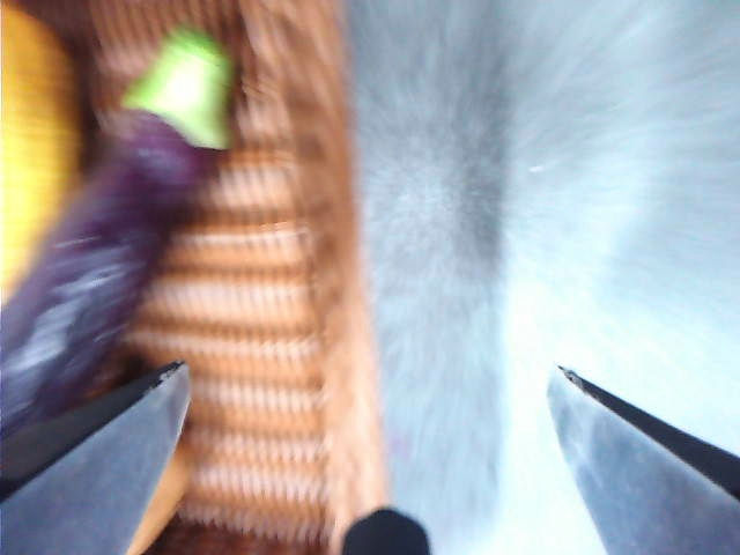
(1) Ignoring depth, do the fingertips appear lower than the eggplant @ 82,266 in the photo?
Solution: Yes.
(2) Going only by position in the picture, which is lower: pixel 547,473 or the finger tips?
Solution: Pixel 547,473.
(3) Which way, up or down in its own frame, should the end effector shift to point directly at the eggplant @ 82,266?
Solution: Up.
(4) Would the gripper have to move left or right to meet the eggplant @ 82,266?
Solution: Left.
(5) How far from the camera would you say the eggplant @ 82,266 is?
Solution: Approximately 0.150 m.
